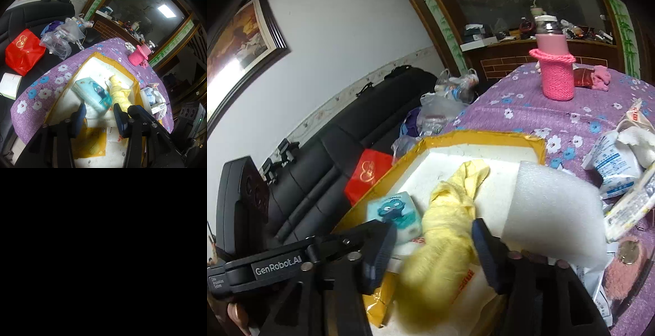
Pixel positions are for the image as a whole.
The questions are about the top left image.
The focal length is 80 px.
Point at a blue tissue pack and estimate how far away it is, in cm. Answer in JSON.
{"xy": [92, 92], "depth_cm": 14.0}
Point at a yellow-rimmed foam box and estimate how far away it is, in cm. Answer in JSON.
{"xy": [137, 85], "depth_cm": 25.5}
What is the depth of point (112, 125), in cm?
13.3
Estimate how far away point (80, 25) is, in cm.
77.2
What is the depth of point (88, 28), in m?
0.951
